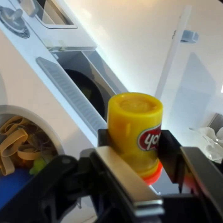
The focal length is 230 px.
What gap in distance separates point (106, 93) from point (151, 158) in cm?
38.5

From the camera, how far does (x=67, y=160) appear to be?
4.74 inches

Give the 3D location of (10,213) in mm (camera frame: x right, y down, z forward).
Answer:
(-39, 39, 84)

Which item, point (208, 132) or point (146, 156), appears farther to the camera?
point (208, 132)

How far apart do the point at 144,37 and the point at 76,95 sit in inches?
15.67

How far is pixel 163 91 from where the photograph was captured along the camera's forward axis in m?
0.686

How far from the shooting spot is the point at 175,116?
69.2 cm

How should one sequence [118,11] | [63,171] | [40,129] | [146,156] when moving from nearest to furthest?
[63,171]
[146,156]
[40,129]
[118,11]

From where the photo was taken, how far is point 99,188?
0.330 ft

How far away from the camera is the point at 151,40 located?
64.4 cm

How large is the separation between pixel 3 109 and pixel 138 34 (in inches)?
18.36

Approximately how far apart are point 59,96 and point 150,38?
435 mm

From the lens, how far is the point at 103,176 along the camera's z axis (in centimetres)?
10.3

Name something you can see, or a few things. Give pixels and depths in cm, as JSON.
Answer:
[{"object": "sink", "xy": [7, 109], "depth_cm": 29.5}, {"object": "yellow tub", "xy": [132, 123], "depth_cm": 13.9}]

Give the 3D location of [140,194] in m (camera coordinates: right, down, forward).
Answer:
(0.011, 0.032, 0.089)

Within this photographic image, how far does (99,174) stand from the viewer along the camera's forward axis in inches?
4.19

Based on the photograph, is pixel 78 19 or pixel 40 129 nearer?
pixel 40 129

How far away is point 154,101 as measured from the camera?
6.10 inches
